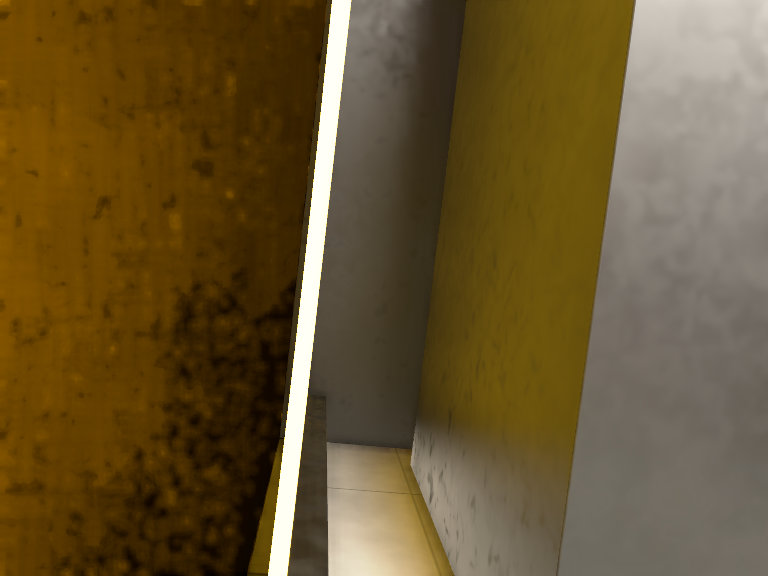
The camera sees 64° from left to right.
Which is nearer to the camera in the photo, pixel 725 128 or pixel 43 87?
pixel 43 87

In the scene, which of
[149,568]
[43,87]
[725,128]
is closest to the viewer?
[43,87]

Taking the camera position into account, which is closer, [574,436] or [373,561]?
[574,436]

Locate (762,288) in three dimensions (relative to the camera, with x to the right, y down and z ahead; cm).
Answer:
(31.3, 0.0, 51.1)

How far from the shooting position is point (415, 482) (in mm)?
1150

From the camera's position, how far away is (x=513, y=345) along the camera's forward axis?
2.247 feet

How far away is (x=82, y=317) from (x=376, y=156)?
119.6 cm

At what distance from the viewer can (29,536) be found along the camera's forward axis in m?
0.120

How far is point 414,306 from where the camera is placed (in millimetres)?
1325

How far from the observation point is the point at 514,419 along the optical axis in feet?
2.148

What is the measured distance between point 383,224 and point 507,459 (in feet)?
2.399

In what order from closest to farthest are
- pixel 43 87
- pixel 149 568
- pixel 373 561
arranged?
pixel 43 87 → pixel 149 568 → pixel 373 561

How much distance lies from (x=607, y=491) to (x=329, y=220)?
0.896 meters

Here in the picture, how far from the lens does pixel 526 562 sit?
0.578 m

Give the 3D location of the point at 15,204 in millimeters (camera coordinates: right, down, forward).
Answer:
(-60, -14, 101)

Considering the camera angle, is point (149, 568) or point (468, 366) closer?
point (149, 568)

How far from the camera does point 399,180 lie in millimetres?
1305

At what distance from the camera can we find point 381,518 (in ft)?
3.202

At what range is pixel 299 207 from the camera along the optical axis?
1.090 m

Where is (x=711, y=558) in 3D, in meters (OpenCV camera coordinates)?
(0.277, 0.229, 0.522)

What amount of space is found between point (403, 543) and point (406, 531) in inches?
1.61

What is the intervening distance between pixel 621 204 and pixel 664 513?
25.9cm

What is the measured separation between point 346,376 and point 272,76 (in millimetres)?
937
